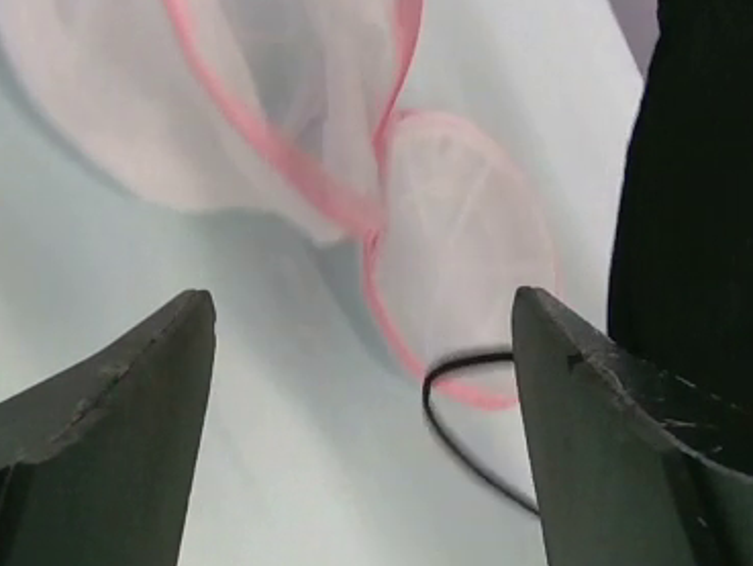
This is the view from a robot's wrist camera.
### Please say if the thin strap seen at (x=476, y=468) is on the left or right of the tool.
Right.

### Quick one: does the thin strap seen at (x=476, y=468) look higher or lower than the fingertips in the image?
Lower.

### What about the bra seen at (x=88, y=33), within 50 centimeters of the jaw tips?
Yep.

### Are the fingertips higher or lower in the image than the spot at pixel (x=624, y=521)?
Higher.

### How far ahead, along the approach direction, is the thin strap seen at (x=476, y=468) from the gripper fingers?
2.9 inches.

